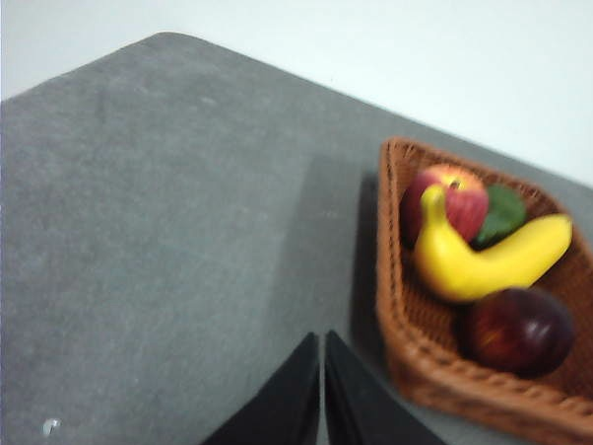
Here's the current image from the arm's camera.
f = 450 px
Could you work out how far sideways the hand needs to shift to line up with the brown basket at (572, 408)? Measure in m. Right: 0.127 metres
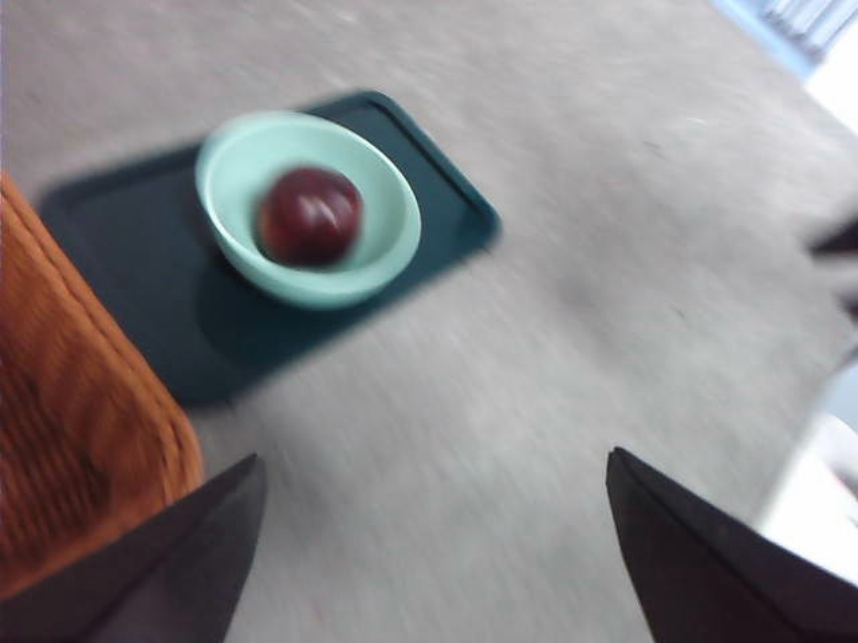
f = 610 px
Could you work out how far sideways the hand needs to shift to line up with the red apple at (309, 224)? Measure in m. Left: 0.075 metres
